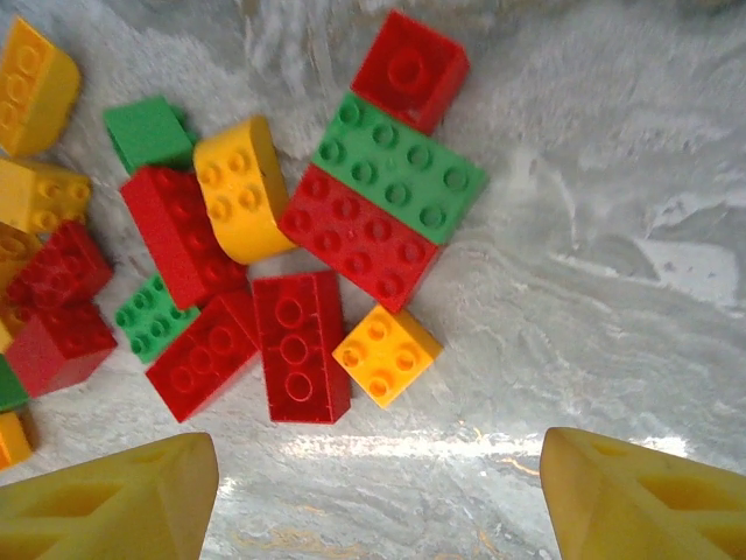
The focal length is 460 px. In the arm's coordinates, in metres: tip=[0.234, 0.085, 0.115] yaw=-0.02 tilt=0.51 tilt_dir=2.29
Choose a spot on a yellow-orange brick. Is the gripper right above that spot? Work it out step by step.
Yellow-orange brick: pixel (389, 349)
Where the gripper would land: (466, 346)
Offset right in the image: about -0.027 m
Offset up in the image: about 0.001 m
Image right, in the arm's axes = (cos(yaw), sin(yaw)) = (cos(-0.02), sin(-0.02)) = (1.000, -0.020)
Image up, in the arm's axes = (-sin(yaw), cos(yaw)) = (0.020, 1.000)
Move = offset right * image right + offset up * image up = -0.027 * (1.000, -0.020) + 0.001 * (0.020, 1.000) = (-0.027, 0.002) m
Target = tip + move = (0.234, 0.085) + (-0.027, 0.002) = (0.207, 0.087) m
Distance to move = sqrt((-0.027)^2 + 0.002^2) = 0.027 m
Lined up (within 0.02 m)? 0.027 >= 0.02, so no
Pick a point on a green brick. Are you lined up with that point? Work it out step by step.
Green brick: pixel (423, 183)
Where the gripper would land: (466, 346)
Offset right in the image: about -0.012 m
Offset up in the image: about 0.066 m
Image right, in the arm's axes = (cos(yaw), sin(yaw)) = (cos(-0.02), sin(-0.02)) = (1.000, -0.020)
Image up, in the arm's axes = (-sin(yaw), cos(yaw)) = (0.020, 1.000)
Move = offset right * image right + offset up * image up = -0.012 * (1.000, -0.020) + 0.066 * (0.020, 1.000) = (-0.011, 0.066) m
Target = tip + move = (0.234, 0.085) + (-0.011, 0.066) = (0.223, 0.151) m
Distance to move = sqrt((-0.011)^2 + 0.066^2) = 0.067 m
Lined up (within 0.02 m)? 0.067 >= 0.02, so no
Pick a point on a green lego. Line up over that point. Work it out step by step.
Green lego: pixel (146, 131)
Where the gripper would land: (466, 346)
Offset right in the image: about -0.141 m
Offset up in the image: about 0.097 m
Image right, in the arm's axes = (cos(yaw), sin(yaw)) = (cos(-0.02), sin(-0.02)) = (1.000, -0.020)
Image up, in the arm's axes = (-sin(yaw), cos(yaw)) = (0.020, 1.000)
Move = offset right * image right + offset up * image up = -0.141 * (1.000, -0.020) + 0.097 * (0.020, 1.000) = (-0.139, 0.100) m
Target = tip + move = (0.234, 0.085) + (-0.139, 0.100) = (0.095, 0.185) m
Distance to move = sqrt((-0.139)^2 + 0.100^2) = 0.171 m
Lined up before the move (within 0.02 m)? 0.171 >= 0.02, so no
